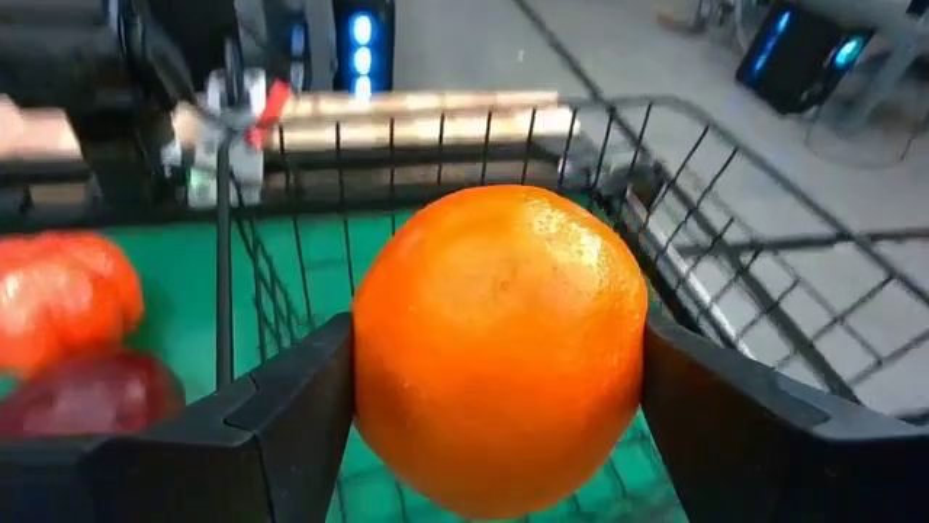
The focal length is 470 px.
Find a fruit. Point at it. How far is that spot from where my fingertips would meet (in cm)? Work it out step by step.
Where the fingertips would meet: pixel (507, 338), depth ≈ 10.9 cm
Fruit: pixel (501, 305), depth ≈ 8.4 cm
Ahead = object depth - fingertip depth = 8.4 - 10.9 = -2.5 cm
Right of the fingertips ≈ -0.4 cm
Down from the fingertips ≈ -1.0 cm
Distance = √(ahead² + right² + down²) = √((-2.5)² + (-0.4)² + (-1.0)²) = 2.7 cm
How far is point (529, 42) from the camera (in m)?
2.787
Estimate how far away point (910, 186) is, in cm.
223.4
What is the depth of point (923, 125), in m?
2.732
